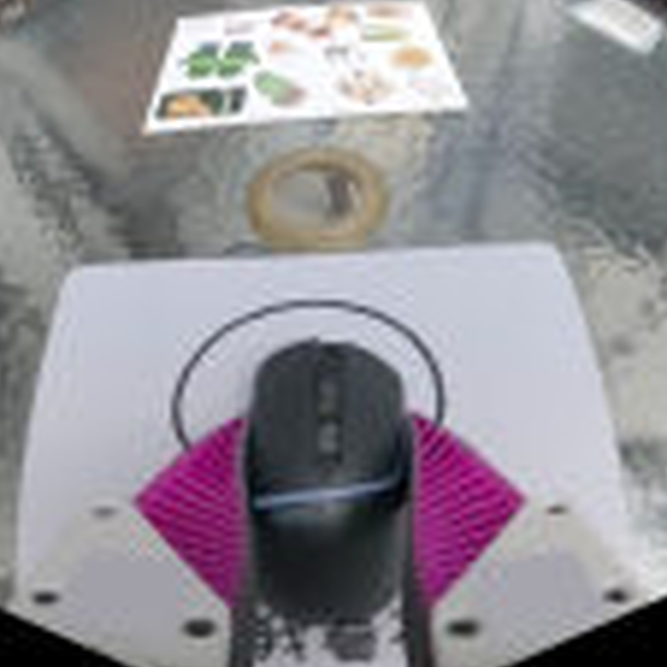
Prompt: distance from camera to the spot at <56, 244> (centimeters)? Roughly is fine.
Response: about 27 centimeters

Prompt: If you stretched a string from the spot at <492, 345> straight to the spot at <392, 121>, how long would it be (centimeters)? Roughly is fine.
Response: about 16 centimeters

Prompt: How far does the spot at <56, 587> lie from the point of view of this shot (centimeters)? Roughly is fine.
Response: about 8 centimeters

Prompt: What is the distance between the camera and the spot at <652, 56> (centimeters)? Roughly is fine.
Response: about 35 centimeters

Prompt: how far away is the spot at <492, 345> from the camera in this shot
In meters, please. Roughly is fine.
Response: about 0.23 meters

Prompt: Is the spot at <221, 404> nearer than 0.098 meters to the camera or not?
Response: no

